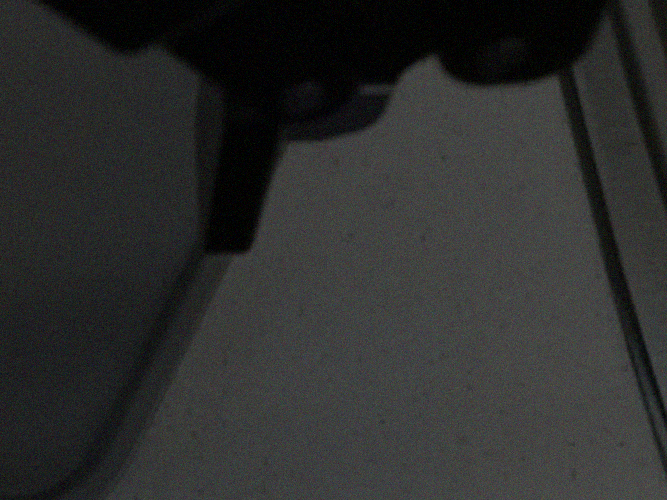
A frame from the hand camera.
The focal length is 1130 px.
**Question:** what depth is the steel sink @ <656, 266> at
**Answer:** 51.8 cm

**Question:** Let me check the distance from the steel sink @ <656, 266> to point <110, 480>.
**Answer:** 24.9 cm

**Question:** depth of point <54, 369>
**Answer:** 47.3 cm

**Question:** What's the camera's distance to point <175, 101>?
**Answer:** 53.8 cm

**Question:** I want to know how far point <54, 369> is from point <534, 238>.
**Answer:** 21.7 cm

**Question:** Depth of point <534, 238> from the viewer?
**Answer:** 52.3 cm

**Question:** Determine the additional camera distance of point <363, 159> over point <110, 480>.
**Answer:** 7.9 cm

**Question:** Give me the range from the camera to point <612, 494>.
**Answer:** 47.8 cm

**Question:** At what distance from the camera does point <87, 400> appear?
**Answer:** 46.9 cm

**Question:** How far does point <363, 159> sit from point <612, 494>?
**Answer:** 17.8 cm

